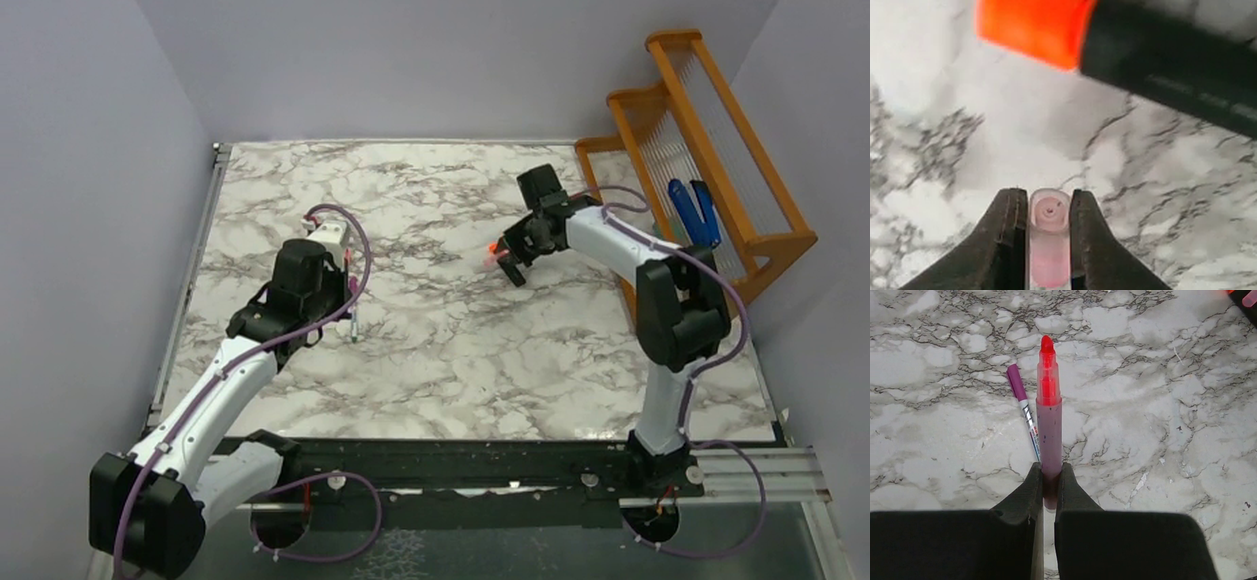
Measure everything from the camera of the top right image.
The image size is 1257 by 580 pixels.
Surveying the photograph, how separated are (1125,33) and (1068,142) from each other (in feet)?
0.234

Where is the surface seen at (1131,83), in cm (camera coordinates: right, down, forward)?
(1.9, -1.7, 15.9)

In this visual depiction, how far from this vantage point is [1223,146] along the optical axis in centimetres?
17.9

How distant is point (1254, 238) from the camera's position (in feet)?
0.655

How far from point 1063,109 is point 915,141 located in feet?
0.309

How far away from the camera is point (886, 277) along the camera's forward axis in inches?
15.98

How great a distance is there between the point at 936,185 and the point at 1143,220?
11.3 cm

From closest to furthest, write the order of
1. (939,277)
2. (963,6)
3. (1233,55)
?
(939,277) → (1233,55) → (963,6)

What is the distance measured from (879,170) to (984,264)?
226 millimetres

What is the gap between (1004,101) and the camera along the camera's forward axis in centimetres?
21.6

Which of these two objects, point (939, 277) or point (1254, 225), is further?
point (1254, 225)

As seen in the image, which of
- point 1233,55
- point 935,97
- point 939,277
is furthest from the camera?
point 935,97

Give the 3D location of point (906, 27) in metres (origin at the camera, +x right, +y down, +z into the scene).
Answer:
(-0.060, -0.045, 0.215)

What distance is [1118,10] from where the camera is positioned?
152 mm

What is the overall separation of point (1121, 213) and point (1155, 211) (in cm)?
1.7

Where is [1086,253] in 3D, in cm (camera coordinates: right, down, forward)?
(0.4, 1.9, 9.7)

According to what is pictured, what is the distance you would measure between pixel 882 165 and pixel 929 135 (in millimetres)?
55

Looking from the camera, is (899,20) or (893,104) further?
(893,104)

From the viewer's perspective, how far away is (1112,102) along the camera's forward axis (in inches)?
7.47

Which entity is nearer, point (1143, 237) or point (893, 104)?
point (1143, 237)

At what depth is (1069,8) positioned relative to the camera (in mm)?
155

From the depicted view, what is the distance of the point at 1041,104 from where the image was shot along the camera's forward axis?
0.680 feet

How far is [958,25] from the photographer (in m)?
0.201
